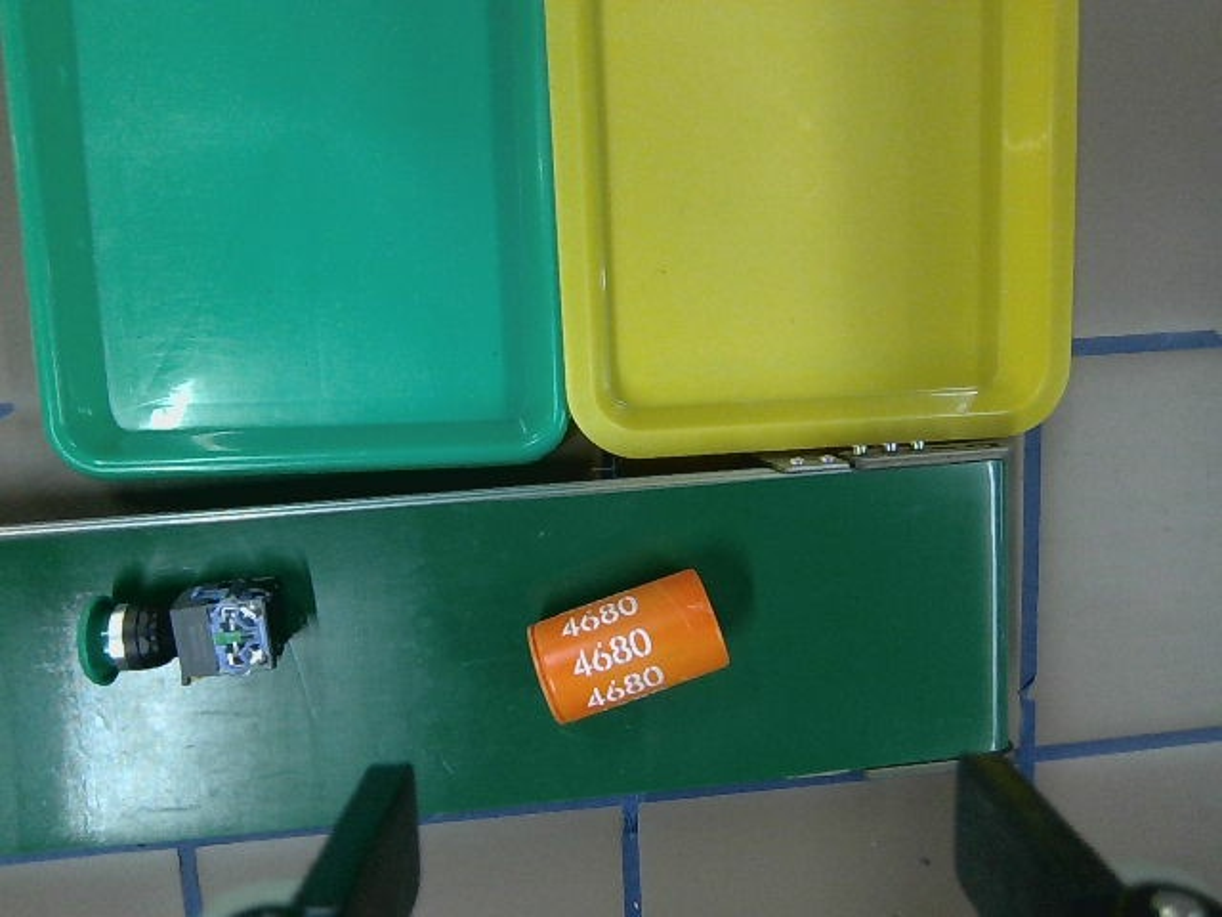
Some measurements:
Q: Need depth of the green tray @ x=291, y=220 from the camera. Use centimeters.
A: Depth: 44.0 centimeters.
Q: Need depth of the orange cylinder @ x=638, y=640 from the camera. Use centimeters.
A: Depth: 39.1 centimeters.
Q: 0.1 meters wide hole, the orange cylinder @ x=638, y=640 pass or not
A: yes
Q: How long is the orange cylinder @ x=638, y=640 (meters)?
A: Looks like 0.081 meters.
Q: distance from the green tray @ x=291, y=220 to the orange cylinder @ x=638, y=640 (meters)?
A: I get 0.266 meters.
